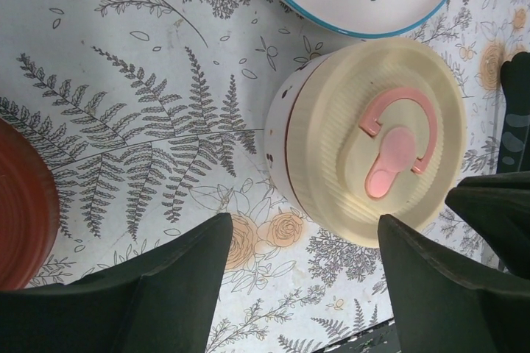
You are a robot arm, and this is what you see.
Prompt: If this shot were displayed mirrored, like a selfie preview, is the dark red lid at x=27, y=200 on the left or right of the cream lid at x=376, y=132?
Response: right

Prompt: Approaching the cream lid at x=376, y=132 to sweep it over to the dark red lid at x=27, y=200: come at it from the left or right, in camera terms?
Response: right

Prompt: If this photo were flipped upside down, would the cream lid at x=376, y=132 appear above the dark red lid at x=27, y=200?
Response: no

